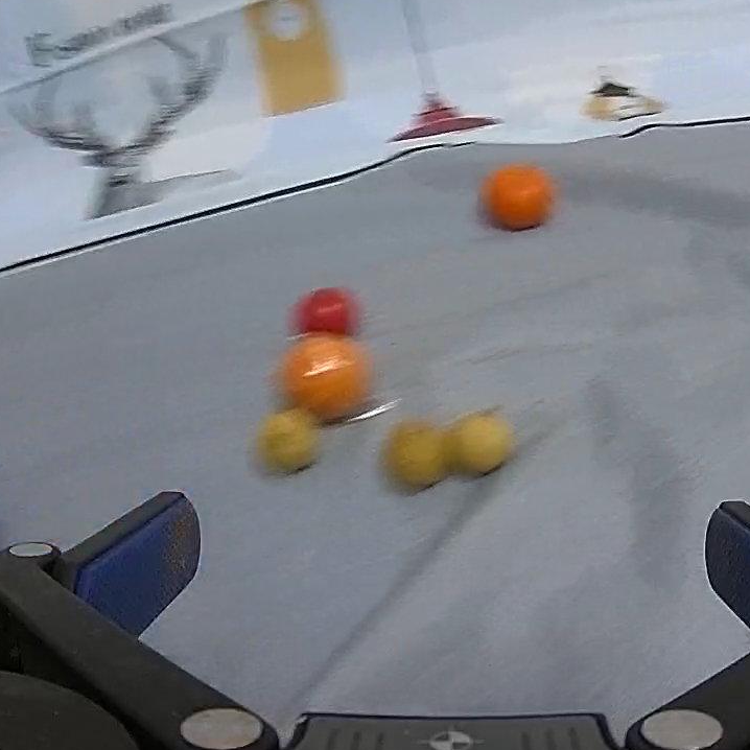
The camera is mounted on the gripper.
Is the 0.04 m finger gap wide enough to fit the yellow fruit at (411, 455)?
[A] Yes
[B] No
[A]
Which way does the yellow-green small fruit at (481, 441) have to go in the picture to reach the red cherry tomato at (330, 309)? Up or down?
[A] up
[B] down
[A]
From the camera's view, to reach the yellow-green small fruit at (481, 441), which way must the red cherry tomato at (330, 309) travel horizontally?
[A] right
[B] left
[A]
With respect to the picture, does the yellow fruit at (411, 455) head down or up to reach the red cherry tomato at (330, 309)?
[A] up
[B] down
[A]
